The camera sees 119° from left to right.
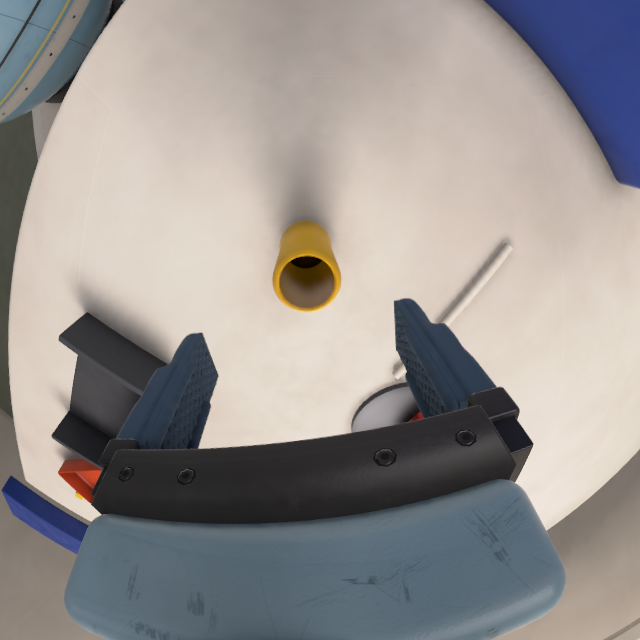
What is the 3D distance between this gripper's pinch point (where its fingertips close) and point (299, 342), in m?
0.149

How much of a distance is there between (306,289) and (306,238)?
0.038 meters

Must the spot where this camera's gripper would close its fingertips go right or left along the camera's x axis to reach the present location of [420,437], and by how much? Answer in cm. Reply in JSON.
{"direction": "right", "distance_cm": 3.1}

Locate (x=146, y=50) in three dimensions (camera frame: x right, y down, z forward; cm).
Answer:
(-15.1, -23.5, 16.6)

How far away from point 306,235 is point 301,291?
3.8cm

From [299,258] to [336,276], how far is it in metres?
0.096

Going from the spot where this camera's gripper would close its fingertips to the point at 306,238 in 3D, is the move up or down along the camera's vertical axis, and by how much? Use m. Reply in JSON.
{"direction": "up", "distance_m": 0.062}

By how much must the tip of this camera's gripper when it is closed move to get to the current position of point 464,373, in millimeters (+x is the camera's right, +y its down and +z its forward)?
(55, 6, -65)

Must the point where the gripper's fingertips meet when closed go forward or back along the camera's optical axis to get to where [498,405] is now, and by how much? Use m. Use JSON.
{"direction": "back", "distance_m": 0.081}

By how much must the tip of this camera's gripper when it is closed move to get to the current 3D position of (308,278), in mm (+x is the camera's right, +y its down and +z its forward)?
(1, -42, 82)

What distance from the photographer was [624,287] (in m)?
0.294

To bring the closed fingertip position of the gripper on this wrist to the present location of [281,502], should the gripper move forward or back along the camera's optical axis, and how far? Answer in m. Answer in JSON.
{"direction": "back", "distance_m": 0.102}

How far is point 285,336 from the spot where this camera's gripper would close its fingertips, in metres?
0.147

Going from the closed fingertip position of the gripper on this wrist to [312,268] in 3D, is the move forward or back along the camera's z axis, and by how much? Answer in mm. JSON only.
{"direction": "forward", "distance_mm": 102}

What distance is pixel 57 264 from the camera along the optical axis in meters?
0.245

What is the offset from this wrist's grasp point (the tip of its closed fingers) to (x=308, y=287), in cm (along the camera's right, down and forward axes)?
(0.2, -3.3, 6.4)

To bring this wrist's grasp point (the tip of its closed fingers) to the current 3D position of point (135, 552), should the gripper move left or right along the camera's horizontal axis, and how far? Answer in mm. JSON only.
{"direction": "left", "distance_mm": 25}

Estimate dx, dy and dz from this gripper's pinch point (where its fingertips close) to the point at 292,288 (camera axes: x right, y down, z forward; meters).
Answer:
(-0.009, -0.032, 0.054)

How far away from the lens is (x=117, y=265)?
0.253 metres

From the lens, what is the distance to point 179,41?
0.167m
